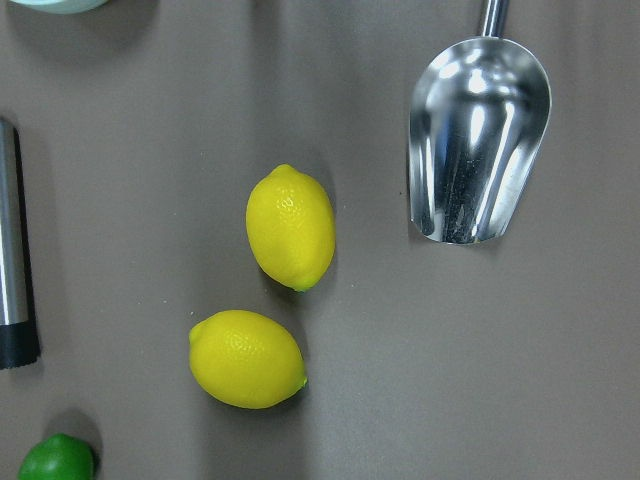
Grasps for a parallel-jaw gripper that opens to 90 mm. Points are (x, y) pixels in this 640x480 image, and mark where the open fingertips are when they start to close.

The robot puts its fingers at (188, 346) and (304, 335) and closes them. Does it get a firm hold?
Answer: Yes

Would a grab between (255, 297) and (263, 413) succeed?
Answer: Yes

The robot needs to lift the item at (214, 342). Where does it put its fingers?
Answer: [[249, 300], [250, 411]]

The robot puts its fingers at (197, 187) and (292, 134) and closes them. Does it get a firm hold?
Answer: No

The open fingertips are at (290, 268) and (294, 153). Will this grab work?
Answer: No

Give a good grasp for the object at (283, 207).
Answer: [[236, 227], [349, 226]]

